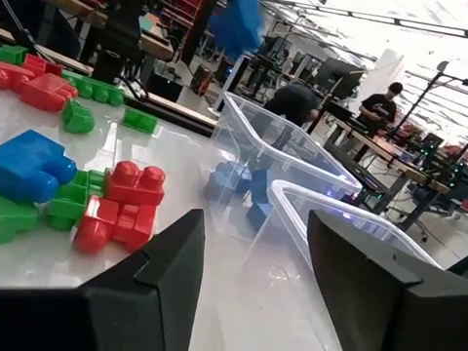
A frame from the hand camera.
As a diptych made by cutting this image in two, which panel shows the blue block at column 25, row 169, right or left?
=> left
Picture this frame reflected across its horizontal center line. On which side of the blue block at column 25, row 169, left or right, does the red block at column 134, row 186 land?
=> right
Keeping the green block at column 4, row 217 visible while masking the red block at column 134, row 186, from which side of the image should a card slide in: right or left?
=> right
